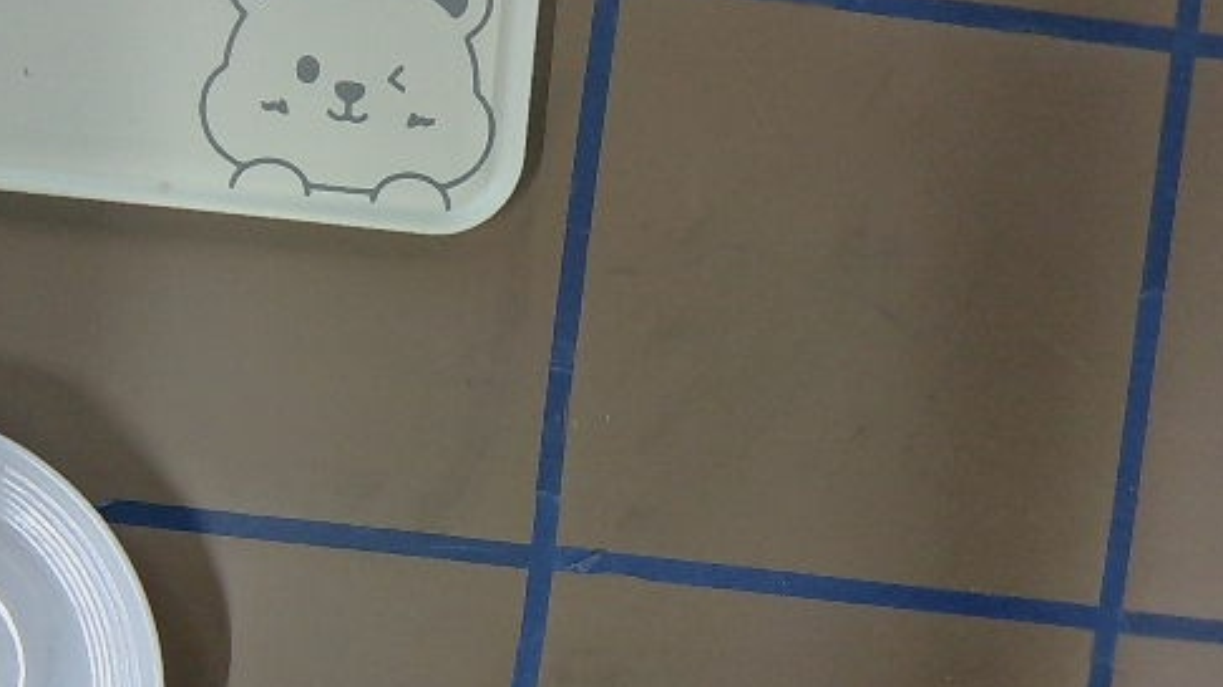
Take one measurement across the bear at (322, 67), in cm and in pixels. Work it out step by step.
Actual size ≈ 10.2 cm
Opposite edges: (225, 57), (480, 84)
Apparent size = √((480 - 225)² + (84 - 57)²) = 256 px
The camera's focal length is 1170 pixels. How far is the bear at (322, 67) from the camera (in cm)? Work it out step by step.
Depth = focal length · actual size / apparent size = 1170 · 10.2 / 256 = 46.6 cm
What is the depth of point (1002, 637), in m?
0.488
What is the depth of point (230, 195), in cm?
46.7
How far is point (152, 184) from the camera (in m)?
0.465
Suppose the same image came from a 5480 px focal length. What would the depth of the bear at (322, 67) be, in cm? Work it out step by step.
Depth = focal length · actual size / apparent size = 5480 · 10.2 / 256 = 218.3 cm
